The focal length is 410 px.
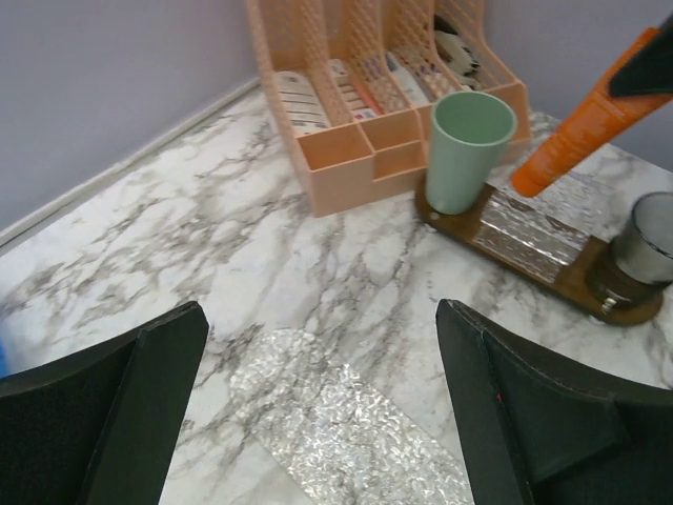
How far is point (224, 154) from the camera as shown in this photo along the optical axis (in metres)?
0.622

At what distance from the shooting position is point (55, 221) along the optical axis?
1.835ft

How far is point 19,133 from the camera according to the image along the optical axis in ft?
1.651

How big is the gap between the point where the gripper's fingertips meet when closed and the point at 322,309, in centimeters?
33.5

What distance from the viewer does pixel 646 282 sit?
39.8 centimetres

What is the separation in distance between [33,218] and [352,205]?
439 millimetres

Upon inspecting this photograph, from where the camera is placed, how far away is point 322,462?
1.291 ft

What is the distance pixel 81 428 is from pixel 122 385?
0.050ft

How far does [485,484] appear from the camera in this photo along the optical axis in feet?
0.342

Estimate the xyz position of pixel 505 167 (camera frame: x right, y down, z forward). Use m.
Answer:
(0.240, -0.131, 0.597)

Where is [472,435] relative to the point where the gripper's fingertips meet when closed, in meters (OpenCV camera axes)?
(0.044, 0.030, -0.036)

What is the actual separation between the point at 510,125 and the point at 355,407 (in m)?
0.332

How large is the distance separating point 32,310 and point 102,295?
0.082 m

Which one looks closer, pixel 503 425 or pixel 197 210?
pixel 503 425

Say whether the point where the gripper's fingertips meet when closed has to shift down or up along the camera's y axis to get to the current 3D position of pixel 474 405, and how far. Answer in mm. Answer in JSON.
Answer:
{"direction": "down", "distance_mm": 22}

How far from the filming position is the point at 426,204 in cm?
52.7

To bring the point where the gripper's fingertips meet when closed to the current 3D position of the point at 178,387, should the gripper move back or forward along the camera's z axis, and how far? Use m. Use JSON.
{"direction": "back", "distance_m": 0.025}

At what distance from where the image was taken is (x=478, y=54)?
62.9cm

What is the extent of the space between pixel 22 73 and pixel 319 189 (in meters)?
0.367

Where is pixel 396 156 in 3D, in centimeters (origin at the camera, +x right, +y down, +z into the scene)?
(7.5, -13.6, 54.9)

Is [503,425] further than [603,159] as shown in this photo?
No

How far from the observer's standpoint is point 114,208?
1.866ft

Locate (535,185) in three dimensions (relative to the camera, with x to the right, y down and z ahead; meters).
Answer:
(0.166, -0.061, 0.348)

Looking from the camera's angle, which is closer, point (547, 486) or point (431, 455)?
point (547, 486)

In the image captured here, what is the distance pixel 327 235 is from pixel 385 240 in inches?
2.96

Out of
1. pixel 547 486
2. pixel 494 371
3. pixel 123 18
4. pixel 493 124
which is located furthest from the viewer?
pixel 123 18

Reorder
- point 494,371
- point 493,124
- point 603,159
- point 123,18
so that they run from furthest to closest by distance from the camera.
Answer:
point 603,159 > point 123,18 > point 493,124 > point 494,371
